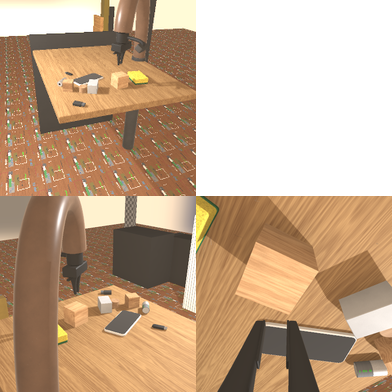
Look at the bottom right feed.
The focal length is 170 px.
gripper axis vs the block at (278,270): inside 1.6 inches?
Yes.
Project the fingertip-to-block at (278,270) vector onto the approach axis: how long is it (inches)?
The block at (278,270): 1.8 inches.
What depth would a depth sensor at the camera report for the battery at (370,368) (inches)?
The camera is 11.8 inches from the battery at (370,368).
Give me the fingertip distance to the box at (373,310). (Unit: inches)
About 5.1 inches straight-line.
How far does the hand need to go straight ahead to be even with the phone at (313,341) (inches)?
3.9 inches more.
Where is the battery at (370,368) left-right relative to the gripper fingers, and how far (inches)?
Approximately 5.9 inches to the right.
